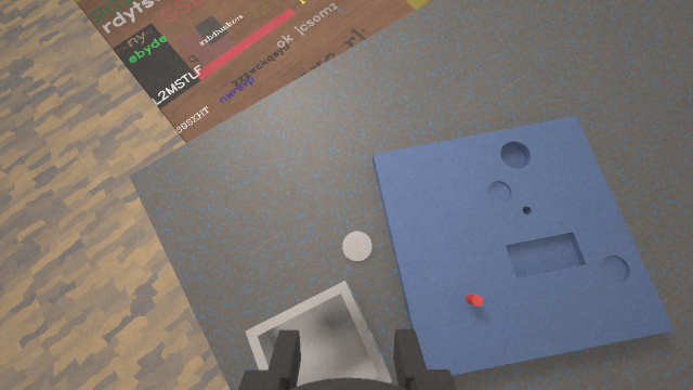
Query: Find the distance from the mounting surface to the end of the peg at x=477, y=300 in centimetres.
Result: 1.3 cm
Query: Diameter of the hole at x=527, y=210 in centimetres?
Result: 0.7 cm
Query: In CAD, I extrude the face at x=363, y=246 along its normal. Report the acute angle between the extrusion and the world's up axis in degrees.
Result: 0°
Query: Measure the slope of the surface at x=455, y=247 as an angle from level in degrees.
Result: 0°
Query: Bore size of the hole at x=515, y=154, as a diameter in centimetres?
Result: 2.4 cm
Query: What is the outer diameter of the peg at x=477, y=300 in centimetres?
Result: 0.7 cm
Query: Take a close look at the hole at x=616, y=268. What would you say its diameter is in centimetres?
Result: 1.9 cm
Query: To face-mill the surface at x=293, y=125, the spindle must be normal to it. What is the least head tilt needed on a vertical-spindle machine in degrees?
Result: 0°
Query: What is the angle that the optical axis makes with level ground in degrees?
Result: 74°
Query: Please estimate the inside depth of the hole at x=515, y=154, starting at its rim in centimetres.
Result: 0.9 cm
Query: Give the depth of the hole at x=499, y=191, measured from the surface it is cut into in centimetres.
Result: 0.3 cm
